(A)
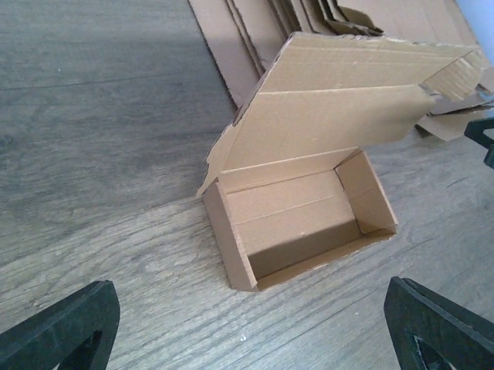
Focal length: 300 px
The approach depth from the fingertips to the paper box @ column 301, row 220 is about 22 cm.
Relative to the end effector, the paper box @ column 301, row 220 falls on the right.
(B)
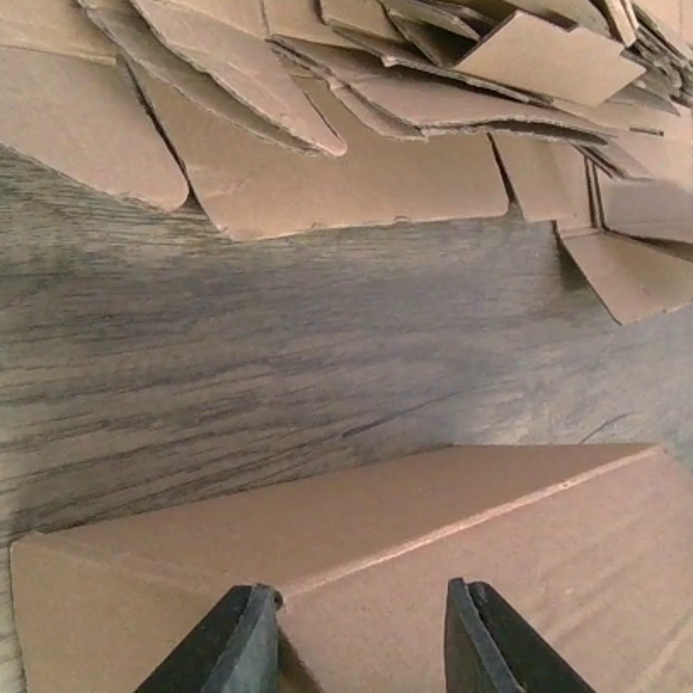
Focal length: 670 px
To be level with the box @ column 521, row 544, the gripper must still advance 5 cm.
